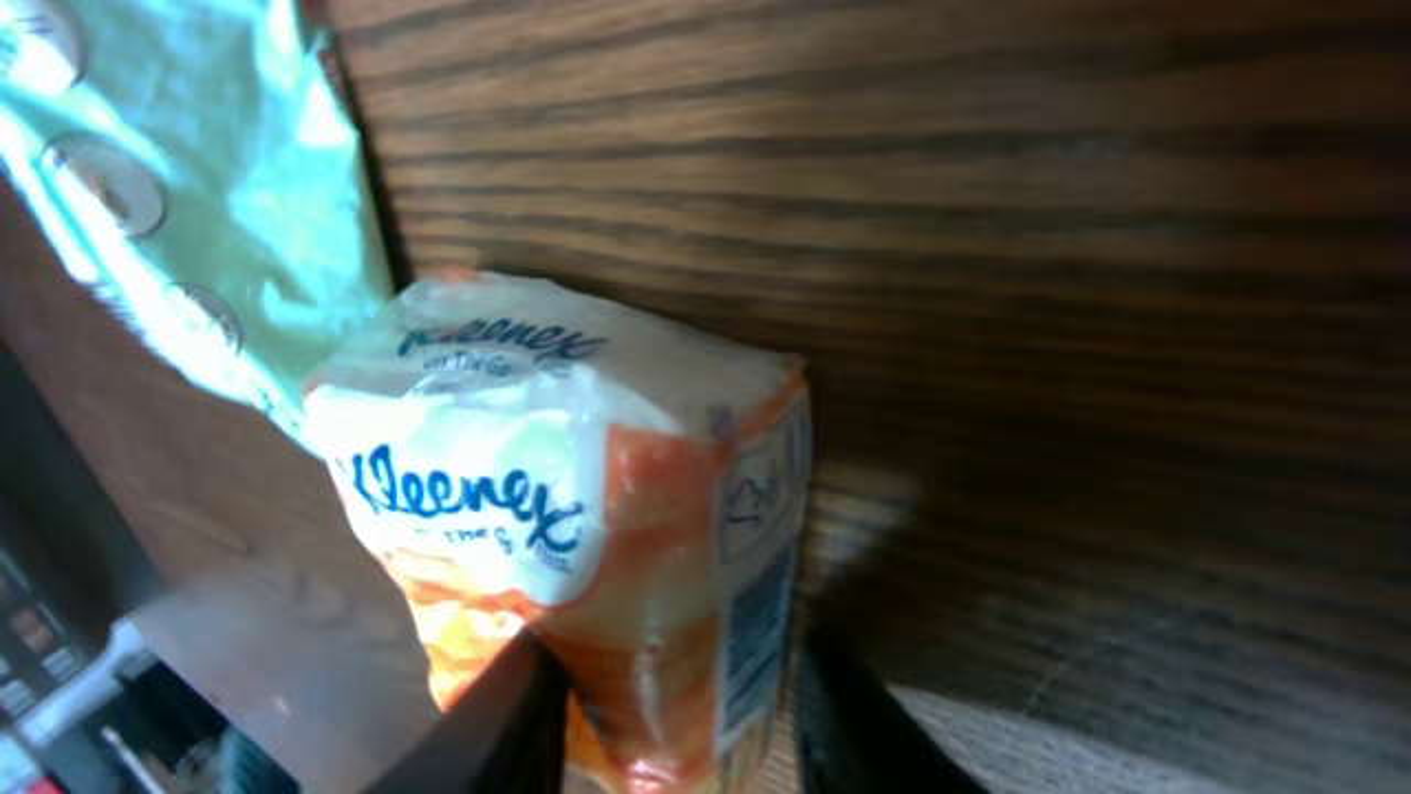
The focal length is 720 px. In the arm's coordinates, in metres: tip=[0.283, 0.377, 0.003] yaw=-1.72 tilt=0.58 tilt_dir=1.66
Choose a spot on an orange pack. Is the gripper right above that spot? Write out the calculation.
Orange pack: pixel (561, 440)
Spot straight below the gripper: (697, 656)
Gap right in the picture ~ -0.008 m
Gap up in the picture ~ 0.039 m
Picture right, in the arm's axes = (cos(yaw), sin(yaw)) = (cos(-1.72), sin(-1.72)) = (-0.149, -0.989)
Picture up, in the arm's axes = (-sin(yaw), cos(yaw)) = (0.989, -0.149)
Move = gap right * picture right + gap up * picture up = -0.008 * (-0.149, -0.989) + 0.039 * (0.989, -0.149) = (0.040, 0.002) m
New position = tip + move = (0.283, 0.377) + (0.040, 0.002) = (0.323, 0.379) m
Length of the move = sqrt(0.040**2 + 0.002**2) = 0.040 m
Lined up (within 0.02 m)? 0.040 >= 0.02, so no
